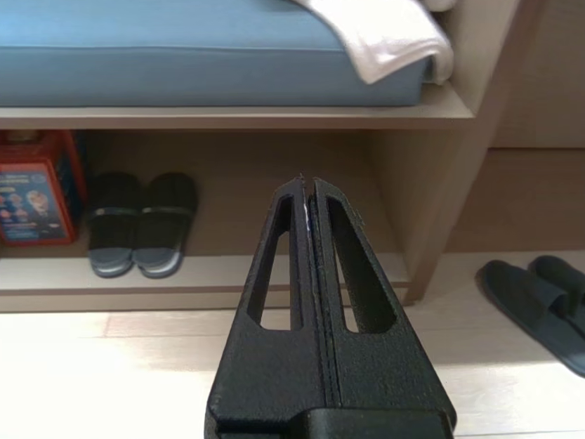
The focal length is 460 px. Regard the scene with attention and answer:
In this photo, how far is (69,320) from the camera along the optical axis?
839mm

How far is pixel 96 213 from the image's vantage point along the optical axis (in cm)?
89.1

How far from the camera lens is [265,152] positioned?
1.12m

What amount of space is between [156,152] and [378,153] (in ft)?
1.73

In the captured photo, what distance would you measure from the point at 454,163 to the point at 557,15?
25.85 inches

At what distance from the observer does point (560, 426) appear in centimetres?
77.5

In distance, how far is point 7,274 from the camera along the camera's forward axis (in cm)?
81.0

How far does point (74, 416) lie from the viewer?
0.72 metres

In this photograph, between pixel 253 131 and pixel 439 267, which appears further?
pixel 253 131

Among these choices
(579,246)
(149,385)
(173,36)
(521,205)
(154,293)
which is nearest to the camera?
(173,36)

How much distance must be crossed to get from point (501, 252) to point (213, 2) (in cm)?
80.5

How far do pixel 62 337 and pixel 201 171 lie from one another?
459 millimetres

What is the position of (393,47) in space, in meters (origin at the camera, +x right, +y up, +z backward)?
(0.125, 0.215, -0.575)

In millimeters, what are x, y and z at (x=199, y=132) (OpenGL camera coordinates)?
(-239, 225, -1162)

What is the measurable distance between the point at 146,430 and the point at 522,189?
1.04 m

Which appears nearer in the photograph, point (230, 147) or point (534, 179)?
point (230, 147)

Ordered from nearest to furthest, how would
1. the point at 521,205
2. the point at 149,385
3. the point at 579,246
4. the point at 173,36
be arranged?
the point at 173,36 → the point at 149,385 → the point at 579,246 → the point at 521,205

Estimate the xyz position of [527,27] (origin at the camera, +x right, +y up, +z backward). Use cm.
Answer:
(27.8, 22.8, -55.2)

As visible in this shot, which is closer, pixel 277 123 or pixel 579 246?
pixel 277 123

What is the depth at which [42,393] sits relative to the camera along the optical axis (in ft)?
2.42

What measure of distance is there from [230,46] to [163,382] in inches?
21.86

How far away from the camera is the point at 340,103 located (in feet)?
2.06

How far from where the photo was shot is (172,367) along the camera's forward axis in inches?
31.17
